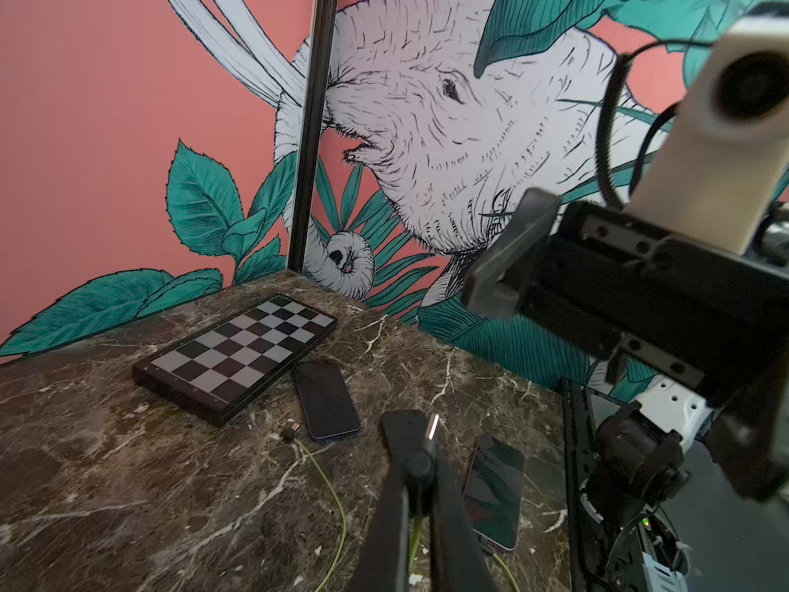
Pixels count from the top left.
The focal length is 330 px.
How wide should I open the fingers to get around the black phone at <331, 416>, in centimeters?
6.9 cm
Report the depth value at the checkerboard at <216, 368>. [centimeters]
46.2 cm
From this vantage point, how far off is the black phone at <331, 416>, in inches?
18.6 in
